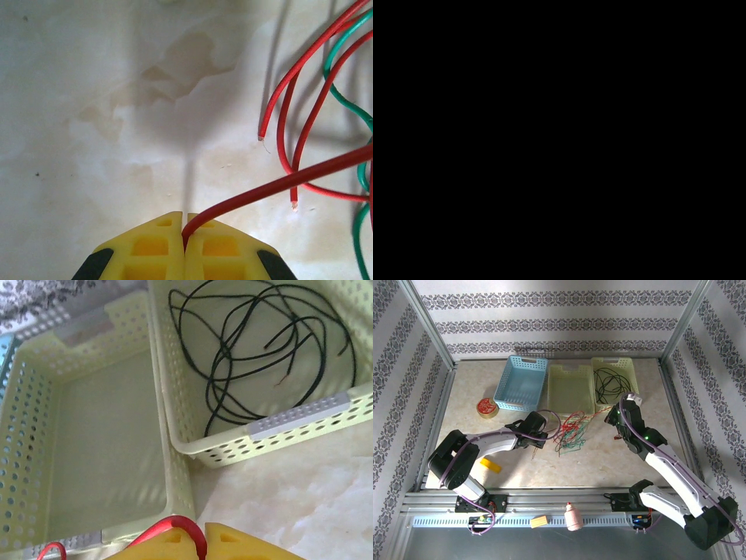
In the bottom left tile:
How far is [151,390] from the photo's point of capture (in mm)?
407

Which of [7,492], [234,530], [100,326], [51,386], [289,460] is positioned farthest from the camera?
[51,386]

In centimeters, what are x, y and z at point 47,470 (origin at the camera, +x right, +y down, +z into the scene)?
(-18.2, 6.7, 40.1)

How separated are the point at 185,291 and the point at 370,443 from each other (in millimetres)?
316

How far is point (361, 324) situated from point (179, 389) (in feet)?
0.641

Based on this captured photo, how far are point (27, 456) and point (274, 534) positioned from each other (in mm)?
308

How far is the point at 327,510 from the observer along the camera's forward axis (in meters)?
0.263

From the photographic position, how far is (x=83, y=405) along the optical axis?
44.6cm

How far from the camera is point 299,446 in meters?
0.300

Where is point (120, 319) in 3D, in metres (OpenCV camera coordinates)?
(-0.087, -0.134, 0.409)

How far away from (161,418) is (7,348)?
34.1 centimetres

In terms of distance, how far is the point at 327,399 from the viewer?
22.7cm

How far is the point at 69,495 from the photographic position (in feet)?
1.238

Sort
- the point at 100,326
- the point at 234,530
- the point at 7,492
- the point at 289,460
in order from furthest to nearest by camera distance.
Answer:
the point at 100,326, the point at 7,492, the point at 289,460, the point at 234,530

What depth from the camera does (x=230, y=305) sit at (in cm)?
42.8

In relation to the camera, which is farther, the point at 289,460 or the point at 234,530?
the point at 289,460

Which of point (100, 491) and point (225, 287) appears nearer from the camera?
point (100, 491)

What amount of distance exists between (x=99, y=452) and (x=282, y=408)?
0.231 m

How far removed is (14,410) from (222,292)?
0.326 m

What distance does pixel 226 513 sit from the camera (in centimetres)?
29.6

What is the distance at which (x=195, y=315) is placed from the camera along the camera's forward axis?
0.435 meters

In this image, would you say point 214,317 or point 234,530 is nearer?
point 234,530

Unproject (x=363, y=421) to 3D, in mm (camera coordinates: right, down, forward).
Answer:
(170, 1, 284)
